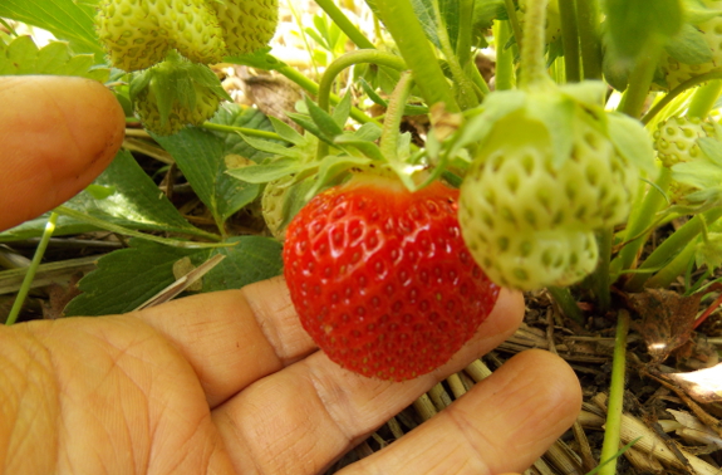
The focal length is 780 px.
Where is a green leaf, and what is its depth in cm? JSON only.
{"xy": [156, 272], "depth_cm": 22.7}
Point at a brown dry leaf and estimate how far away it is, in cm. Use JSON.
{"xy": [663, 319], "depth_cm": 20.8}
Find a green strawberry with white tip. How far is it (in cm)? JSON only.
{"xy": [548, 182], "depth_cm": 12.3}
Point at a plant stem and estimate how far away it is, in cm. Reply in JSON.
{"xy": [641, 224], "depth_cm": 20.8}
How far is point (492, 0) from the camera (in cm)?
18.0
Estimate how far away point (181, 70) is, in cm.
18.9
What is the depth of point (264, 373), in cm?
21.6
